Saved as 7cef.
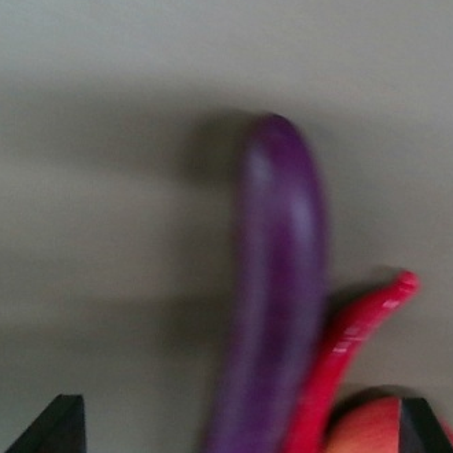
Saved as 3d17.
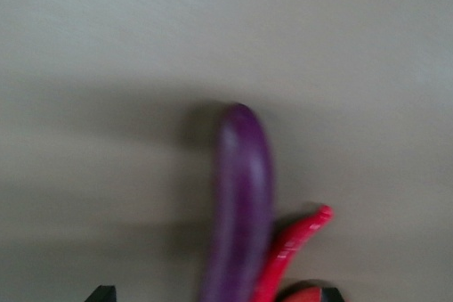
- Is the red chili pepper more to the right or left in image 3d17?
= right
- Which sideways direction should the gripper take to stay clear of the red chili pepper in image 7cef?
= left
